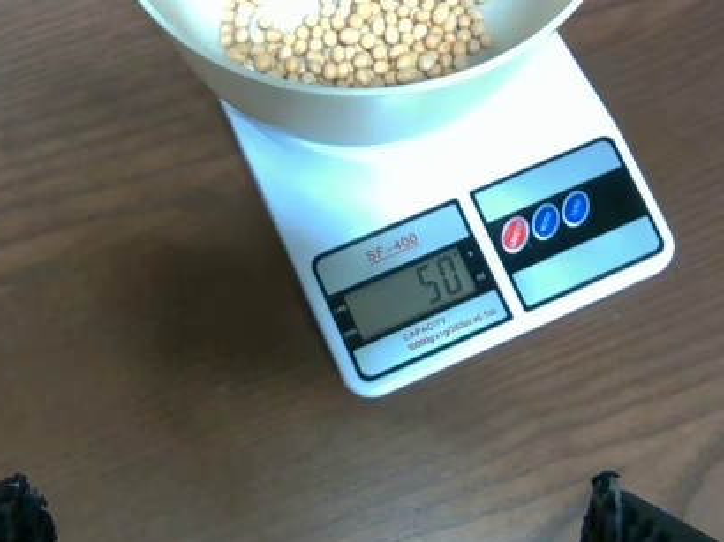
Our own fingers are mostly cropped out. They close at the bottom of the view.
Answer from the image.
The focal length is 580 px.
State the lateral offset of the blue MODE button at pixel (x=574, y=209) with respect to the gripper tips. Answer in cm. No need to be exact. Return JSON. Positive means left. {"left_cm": -11}
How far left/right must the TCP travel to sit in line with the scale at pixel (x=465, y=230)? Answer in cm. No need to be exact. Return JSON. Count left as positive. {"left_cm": -6}
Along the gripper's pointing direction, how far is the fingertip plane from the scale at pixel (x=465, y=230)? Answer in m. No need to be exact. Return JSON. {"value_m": 0.16}
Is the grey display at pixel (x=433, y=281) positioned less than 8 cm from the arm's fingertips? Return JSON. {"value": false}
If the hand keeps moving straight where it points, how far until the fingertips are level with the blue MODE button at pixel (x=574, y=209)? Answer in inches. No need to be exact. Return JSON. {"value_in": 6}
